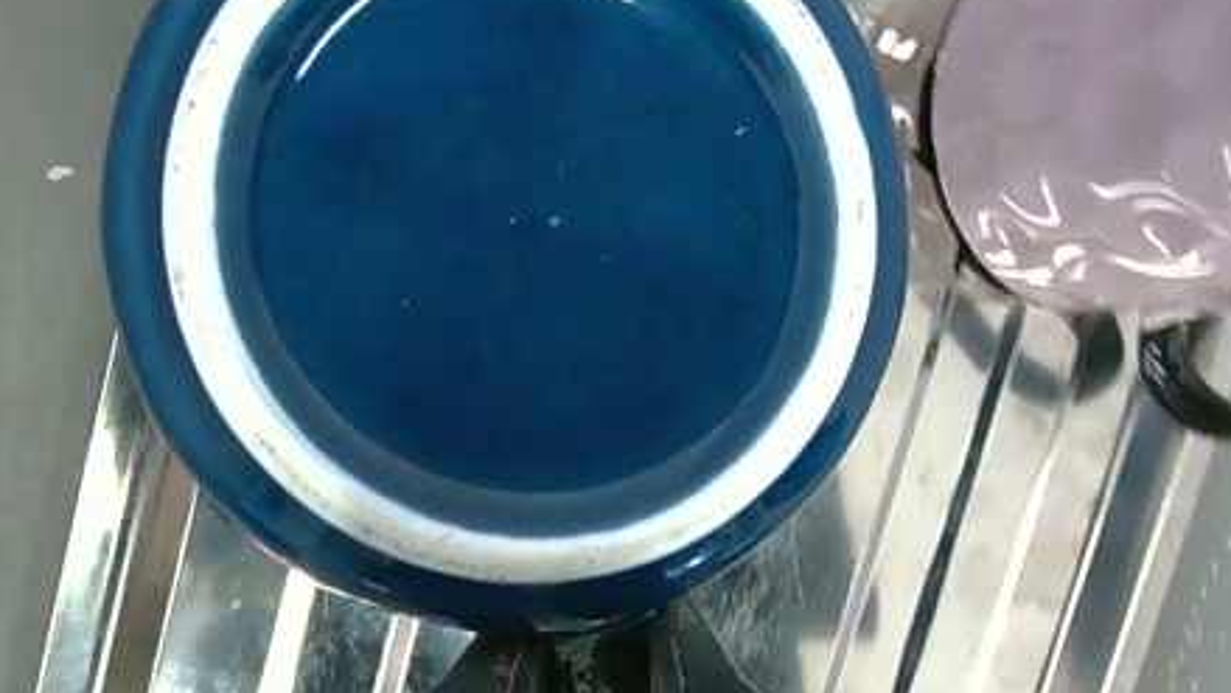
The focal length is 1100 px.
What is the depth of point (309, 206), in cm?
10.9
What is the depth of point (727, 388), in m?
0.116
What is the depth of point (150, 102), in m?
0.099
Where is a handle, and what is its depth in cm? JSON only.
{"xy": [1173, 377], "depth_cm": 27.1}
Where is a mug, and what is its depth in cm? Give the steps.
Position in the image: (506, 209)
Endpoints: (105, 220), (904, 220)
Size in pixels = 904 - 105 = 799 px
Physical size ≈ 7.8 cm
Distance = focal length * physical size / size in pixels = 1100 * 7.8 / 799 = 10.7 cm
